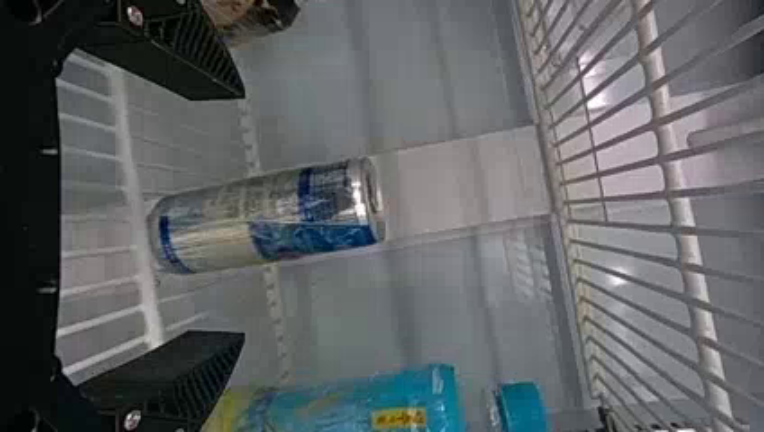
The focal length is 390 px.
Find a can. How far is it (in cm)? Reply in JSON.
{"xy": [310, 215], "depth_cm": 21.3}
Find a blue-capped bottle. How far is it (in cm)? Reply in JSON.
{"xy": [361, 402], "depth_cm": 21.8}
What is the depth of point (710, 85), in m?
0.344
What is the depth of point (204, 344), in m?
0.157
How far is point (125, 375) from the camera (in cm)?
12.6
